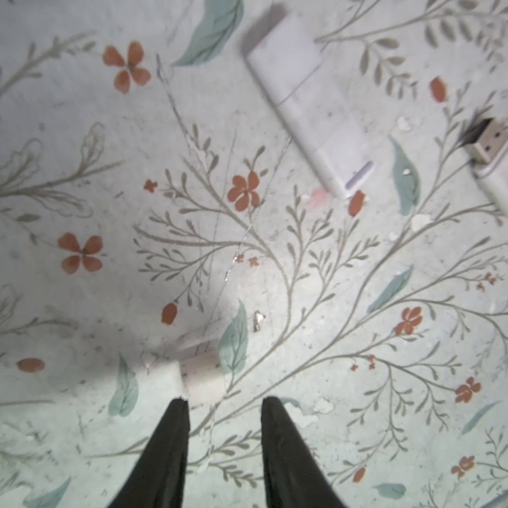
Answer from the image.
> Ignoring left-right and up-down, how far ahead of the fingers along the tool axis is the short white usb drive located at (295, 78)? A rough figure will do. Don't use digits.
two inches
